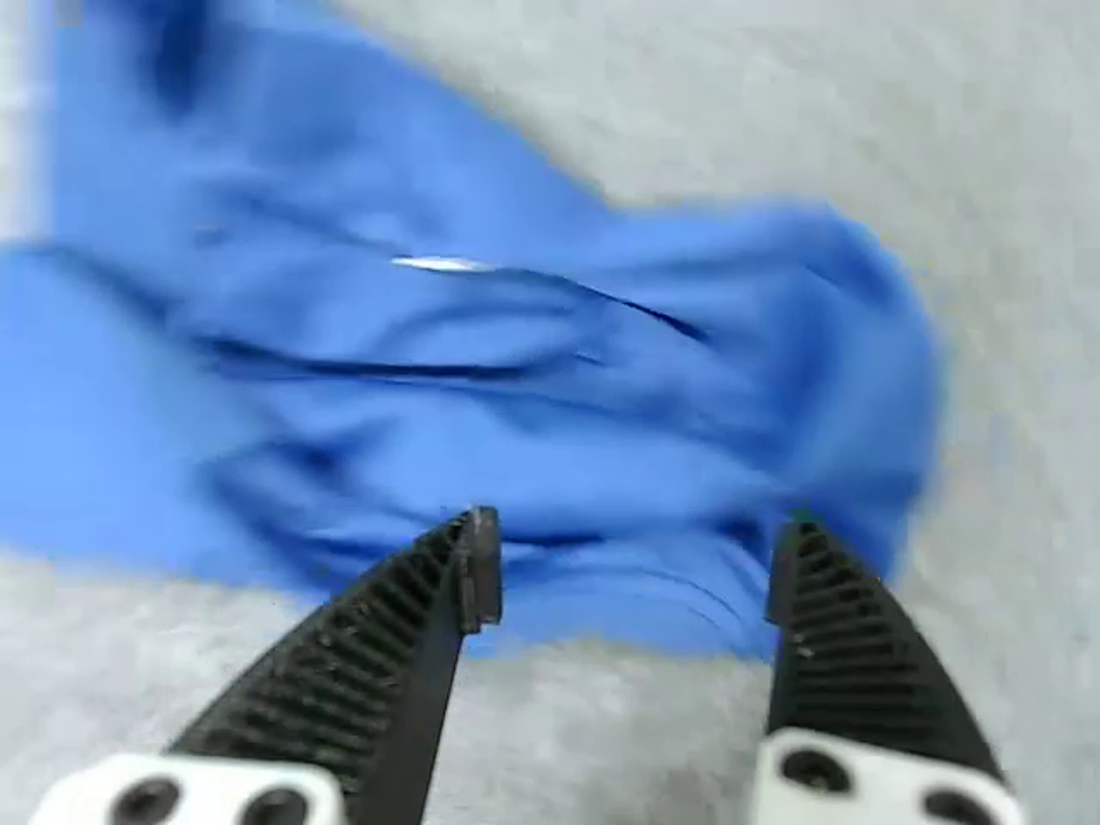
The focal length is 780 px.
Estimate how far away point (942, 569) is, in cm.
28.1
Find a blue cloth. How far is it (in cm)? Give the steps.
Position in the image: (253, 396)
Opposite edges: (32, 249), (932, 437)
Span in the image = sqrt((932 - 32)^2 + (437 - 249)^2) = 919 px
Actual span ≈ 30.5 cm
Depth = focal length * actual span / span in the image = 780 * 30.5 / 919 = 25.9 cm
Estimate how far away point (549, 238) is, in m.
0.260
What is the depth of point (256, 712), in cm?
8.4
